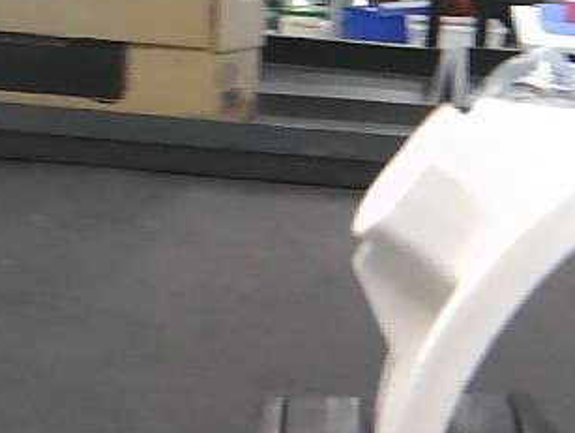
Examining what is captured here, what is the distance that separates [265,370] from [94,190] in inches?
18.03

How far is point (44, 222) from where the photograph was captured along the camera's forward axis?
3.479ft

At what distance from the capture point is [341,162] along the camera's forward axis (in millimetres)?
1179

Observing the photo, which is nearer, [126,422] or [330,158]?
[126,422]

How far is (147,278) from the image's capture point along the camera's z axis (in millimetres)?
939

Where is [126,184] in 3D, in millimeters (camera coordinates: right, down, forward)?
(-197, -40, 1181)

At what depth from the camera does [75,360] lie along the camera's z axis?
31.34 inches

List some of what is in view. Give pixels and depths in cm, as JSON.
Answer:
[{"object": "cardboard box", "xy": [57, 17], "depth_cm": 121.4}]

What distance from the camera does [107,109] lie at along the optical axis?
4.071ft

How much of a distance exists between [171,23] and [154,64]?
0.196ft

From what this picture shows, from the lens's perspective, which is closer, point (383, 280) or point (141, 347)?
point (383, 280)

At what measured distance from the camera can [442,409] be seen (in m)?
0.084

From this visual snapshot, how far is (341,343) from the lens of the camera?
82.0 centimetres

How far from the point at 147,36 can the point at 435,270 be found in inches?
45.25

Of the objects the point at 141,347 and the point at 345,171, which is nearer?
the point at 141,347

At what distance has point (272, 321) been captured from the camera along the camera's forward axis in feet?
2.827

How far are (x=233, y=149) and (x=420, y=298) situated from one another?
1109 mm

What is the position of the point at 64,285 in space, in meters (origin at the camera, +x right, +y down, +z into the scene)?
(-0.210, 0.066, 0.920)
